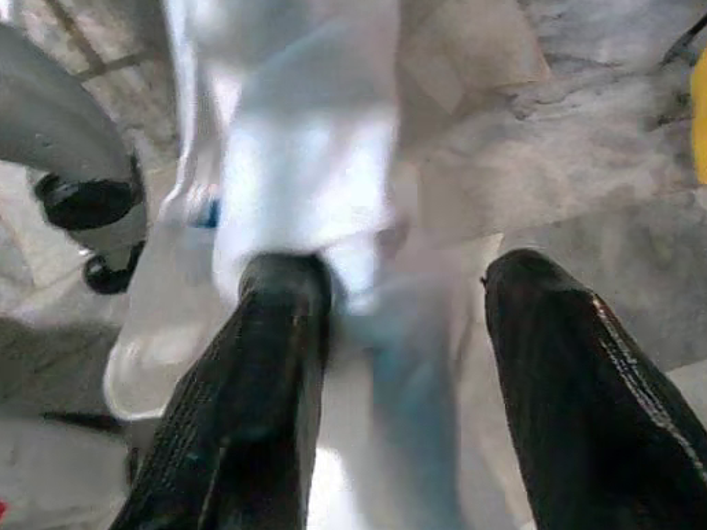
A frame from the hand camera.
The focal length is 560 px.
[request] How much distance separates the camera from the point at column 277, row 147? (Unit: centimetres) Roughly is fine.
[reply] Approx. 10 cm.
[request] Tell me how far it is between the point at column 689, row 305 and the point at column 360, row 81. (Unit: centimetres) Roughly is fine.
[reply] Approx. 95 cm.
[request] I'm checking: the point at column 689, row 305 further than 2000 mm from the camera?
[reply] No.
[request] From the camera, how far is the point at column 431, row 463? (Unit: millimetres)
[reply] Approx. 93 mm.
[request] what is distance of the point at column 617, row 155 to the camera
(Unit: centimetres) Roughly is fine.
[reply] Approx. 96 cm.
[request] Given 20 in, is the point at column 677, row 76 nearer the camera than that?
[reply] No.
